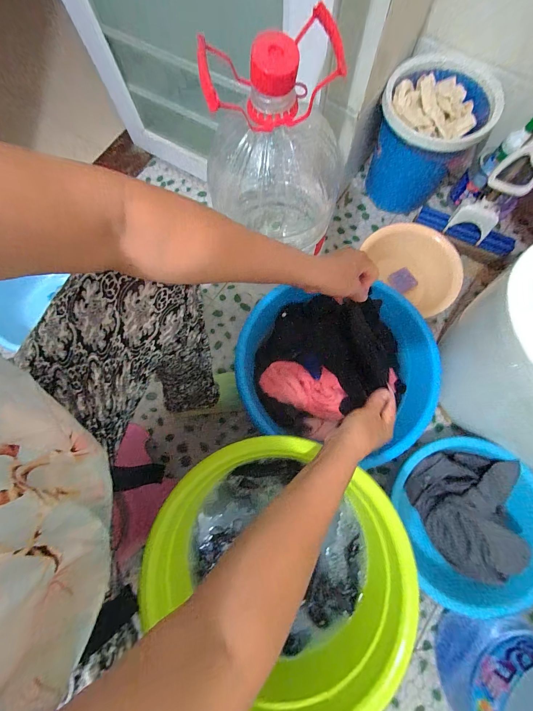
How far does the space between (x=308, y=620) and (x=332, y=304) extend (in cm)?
61.1

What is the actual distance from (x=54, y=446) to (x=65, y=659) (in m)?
0.18

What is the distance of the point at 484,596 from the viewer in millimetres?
592

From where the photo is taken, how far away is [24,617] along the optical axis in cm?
19.6

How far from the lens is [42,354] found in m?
0.34

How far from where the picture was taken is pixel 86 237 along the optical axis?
0.23 metres

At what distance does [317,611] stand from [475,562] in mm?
358

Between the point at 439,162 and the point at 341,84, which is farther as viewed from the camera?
the point at 439,162

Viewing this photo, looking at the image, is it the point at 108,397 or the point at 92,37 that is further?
the point at 92,37

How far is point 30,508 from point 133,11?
0.91 meters

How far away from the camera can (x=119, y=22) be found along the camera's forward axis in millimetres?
625

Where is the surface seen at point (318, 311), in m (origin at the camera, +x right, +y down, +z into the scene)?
(0.126, -0.107, 0.689)

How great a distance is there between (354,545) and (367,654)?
133mm

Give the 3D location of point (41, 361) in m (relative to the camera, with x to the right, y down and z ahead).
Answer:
(-0.276, 0.007, 0.347)

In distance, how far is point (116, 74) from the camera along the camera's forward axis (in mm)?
749

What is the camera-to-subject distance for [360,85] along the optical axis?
1.989 feet

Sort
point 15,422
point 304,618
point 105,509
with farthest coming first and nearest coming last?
point 304,618 → point 105,509 → point 15,422

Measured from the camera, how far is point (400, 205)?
0.88 m

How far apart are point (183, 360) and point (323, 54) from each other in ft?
1.67

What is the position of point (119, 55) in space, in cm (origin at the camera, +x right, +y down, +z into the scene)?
(-36.1, -73.9, 69.8)

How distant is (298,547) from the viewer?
10.22 inches

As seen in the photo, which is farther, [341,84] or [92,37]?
[92,37]

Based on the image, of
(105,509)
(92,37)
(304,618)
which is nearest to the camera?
(105,509)
